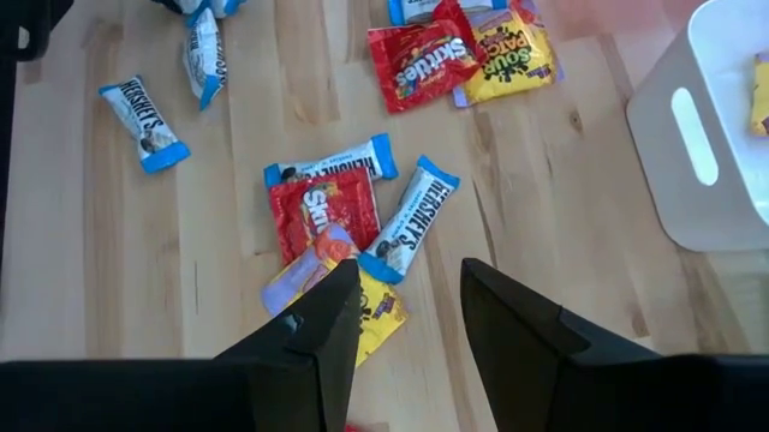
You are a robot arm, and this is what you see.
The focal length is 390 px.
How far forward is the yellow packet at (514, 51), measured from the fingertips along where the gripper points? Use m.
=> 0.211 m
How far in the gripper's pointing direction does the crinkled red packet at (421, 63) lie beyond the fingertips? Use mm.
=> 214 mm
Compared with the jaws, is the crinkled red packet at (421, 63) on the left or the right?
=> right
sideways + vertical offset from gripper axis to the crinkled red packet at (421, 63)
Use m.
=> right by 0.018 m, then up by 0.059 m
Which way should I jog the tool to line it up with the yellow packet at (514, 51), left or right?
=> right
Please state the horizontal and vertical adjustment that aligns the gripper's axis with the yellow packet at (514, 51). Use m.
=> right by 0.086 m, then up by 0.068 m
